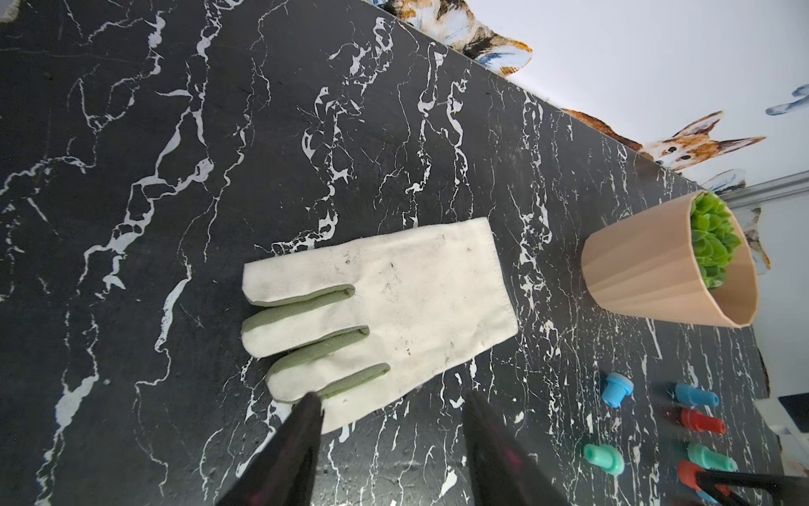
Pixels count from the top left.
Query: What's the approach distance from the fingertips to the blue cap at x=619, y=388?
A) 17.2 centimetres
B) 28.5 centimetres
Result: A
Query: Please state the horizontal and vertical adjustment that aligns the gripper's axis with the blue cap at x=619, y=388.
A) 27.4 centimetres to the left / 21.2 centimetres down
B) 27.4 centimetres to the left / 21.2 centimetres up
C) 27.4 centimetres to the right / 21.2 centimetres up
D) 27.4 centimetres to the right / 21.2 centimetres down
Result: D
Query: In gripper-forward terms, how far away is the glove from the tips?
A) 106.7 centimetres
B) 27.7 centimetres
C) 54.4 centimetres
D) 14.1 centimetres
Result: D
